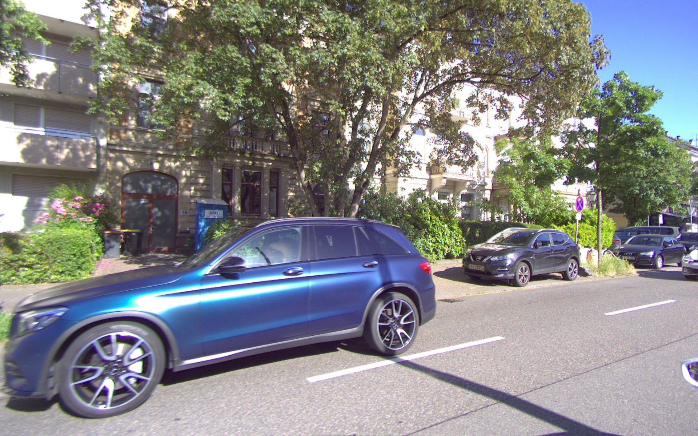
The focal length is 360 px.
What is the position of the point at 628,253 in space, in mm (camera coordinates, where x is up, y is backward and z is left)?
(-1334, -15385, -11886)

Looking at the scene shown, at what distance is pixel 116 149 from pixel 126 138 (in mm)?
630

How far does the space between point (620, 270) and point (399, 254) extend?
13.0 meters

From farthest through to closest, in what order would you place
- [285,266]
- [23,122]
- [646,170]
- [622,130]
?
[646,170] > [23,122] > [622,130] > [285,266]

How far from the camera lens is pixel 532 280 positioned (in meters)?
10.8

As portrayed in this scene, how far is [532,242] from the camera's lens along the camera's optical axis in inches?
418

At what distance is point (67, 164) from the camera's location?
564 inches

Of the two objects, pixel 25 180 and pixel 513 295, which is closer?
pixel 513 295

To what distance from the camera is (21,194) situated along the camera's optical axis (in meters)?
14.3

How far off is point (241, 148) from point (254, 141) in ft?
5.65

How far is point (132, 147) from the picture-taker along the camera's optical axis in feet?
52.2

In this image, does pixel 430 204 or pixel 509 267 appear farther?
pixel 430 204

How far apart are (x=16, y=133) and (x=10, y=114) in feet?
6.40

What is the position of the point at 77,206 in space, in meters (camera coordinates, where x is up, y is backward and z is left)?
(0.49, -12.38, 9.47)

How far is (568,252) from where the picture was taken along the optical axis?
1159cm

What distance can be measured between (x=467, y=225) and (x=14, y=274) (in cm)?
1514

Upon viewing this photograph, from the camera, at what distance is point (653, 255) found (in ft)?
50.2

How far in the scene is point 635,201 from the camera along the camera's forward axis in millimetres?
33529

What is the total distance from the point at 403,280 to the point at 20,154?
15583 mm

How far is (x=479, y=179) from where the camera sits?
2543cm

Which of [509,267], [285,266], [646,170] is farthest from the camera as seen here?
[646,170]

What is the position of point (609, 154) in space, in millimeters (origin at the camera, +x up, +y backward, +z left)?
(2151, -12116, -8741)

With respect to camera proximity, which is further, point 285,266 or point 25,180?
point 25,180
